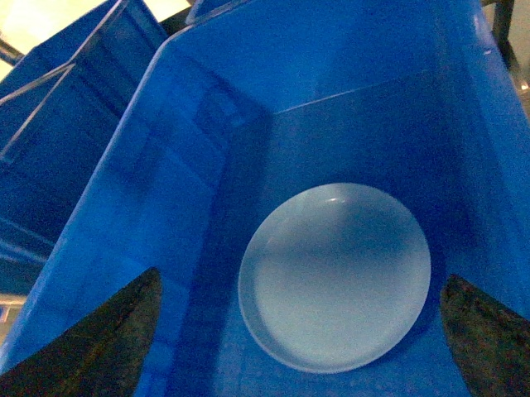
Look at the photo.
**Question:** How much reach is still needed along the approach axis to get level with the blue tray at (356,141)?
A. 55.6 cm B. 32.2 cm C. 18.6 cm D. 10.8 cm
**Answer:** B. 32.2 cm

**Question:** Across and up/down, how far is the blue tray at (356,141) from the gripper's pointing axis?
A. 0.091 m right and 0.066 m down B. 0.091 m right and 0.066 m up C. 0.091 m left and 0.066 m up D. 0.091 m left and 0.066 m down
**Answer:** A. 0.091 m right and 0.066 m down

